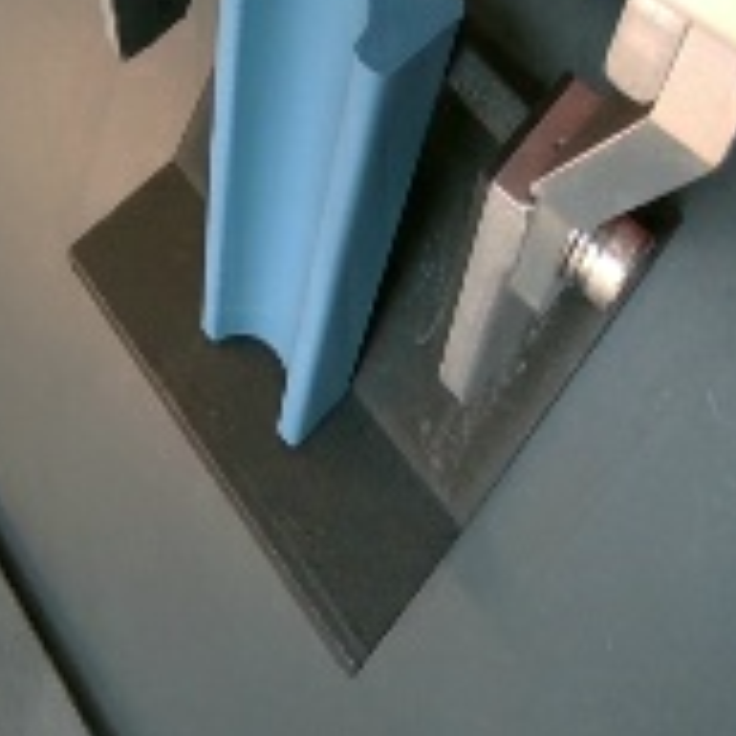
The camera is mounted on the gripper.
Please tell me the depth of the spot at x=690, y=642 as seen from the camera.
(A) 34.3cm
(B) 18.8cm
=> (B)
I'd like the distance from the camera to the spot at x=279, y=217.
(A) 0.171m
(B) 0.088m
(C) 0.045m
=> (A)
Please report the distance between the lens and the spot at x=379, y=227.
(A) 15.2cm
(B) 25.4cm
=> (A)
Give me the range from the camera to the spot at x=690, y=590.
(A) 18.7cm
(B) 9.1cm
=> (A)
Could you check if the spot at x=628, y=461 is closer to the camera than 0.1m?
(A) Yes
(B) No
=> (B)
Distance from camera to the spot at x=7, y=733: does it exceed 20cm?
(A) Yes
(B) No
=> (A)
